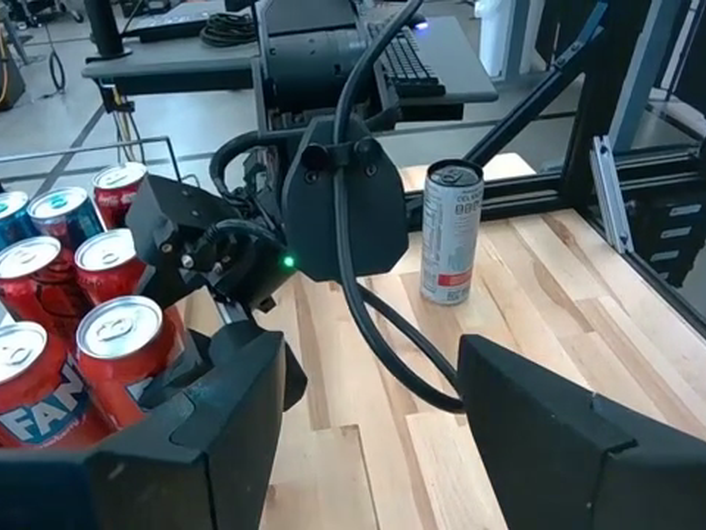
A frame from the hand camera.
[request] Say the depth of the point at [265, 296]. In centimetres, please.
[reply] 31 centimeters.
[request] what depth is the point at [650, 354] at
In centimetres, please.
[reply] 48 centimeters.
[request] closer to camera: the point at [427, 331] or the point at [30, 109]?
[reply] The point at [427, 331].
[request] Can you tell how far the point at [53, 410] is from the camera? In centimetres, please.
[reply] 30 centimeters.
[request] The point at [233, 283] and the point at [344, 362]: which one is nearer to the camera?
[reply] The point at [233, 283].
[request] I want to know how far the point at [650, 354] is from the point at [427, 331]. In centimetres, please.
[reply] 22 centimeters.
